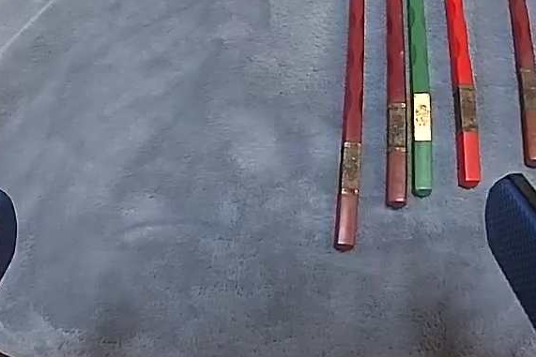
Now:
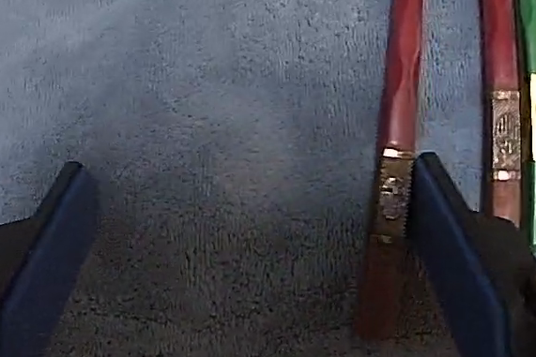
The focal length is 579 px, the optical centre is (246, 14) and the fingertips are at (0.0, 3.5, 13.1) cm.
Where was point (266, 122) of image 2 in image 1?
[262, 126]
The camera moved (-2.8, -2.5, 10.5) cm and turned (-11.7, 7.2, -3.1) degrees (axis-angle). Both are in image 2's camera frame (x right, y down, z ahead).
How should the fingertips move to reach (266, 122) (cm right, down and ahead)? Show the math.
In image 1: (262, 126)
Lens distortion: small
With the camera's turn undone = (262, 126) rotated by (11.7, -7.2, 3.1) degrees = (186, 5)
Disparity in y = 5 - 122 = -117 px
Pixels from centre = 5 - 14 = -9 px
Depth = (focal length × move down - pixels from centre × move ahead) / disparity = (579 × (-2.5) - (-9) × 10.5) / (-117) = (-1447.5 - (-94.5)) / (-117) = -1353 / (-117) = 11.6 cm
Right of the camera = (x - centre x) × depth / focal length = (266 - 246) × 11.6 / 579 = 0.4 cm
Down from the camera = (y - centre y) × depth / focal length = (122 - 14) × 11.6 / 579 = 2.2 cm
From the fingertips = (right, down, depth) - fingertips = (0.4, 2.2, 11.6) - (0.0, 3.5, 13.1) = (0.4, -1.3, -1.5) cm
Would the fingertips close on that exact spot? maybe
